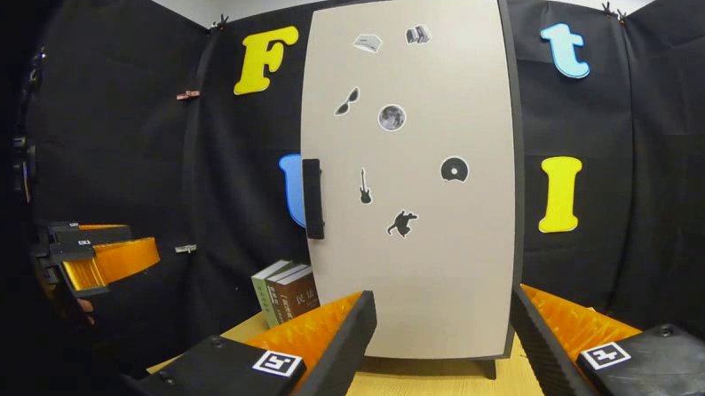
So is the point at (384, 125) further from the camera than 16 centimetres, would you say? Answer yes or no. Yes.
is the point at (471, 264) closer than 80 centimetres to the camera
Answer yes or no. Yes.
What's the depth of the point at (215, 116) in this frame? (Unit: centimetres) 96.3 centimetres.
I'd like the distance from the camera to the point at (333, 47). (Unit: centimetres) 39.0 centimetres.
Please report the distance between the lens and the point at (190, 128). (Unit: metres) 0.943 metres.
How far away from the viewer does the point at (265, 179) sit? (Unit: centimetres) 95.6 centimetres.
